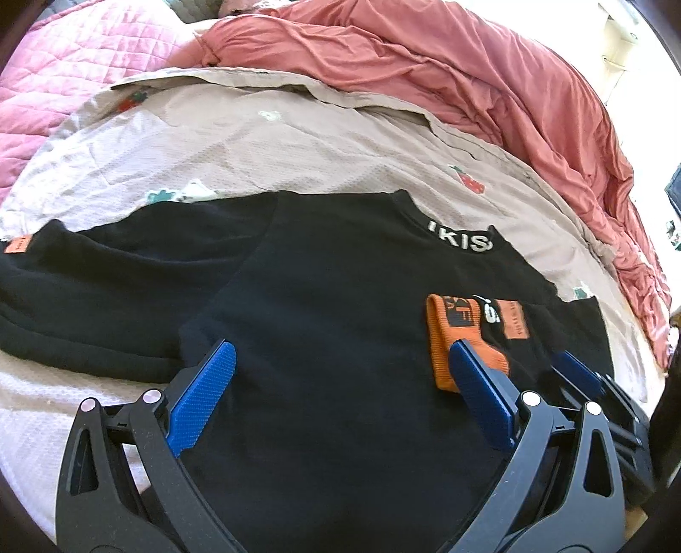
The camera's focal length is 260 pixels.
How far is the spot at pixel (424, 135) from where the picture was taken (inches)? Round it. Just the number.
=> 16
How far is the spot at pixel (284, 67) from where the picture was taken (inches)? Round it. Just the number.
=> 15
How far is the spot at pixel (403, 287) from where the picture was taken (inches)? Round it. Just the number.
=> 8
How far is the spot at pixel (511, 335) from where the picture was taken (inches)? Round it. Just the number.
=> 8
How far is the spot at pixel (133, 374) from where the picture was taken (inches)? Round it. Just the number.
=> 4
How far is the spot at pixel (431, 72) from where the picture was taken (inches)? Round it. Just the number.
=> 16
